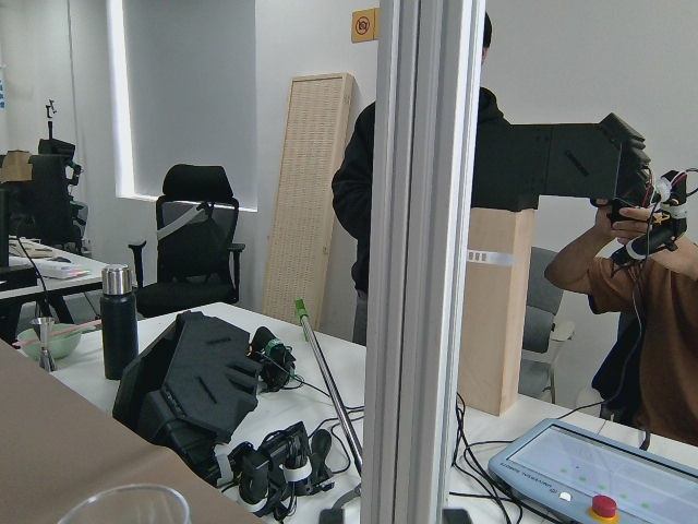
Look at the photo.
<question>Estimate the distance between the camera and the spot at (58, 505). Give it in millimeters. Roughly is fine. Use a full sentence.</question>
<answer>The distance from the camera to the spot at (58, 505) is 542 mm.</answer>
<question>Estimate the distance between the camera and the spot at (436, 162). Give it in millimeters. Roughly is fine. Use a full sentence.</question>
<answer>The distance from the camera to the spot at (436, 162) is 326 mm.</answer>
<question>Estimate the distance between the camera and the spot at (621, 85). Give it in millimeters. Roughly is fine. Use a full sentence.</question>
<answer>The distance from the camera to the spot at (621, 85) is 1942 mm.</answer>
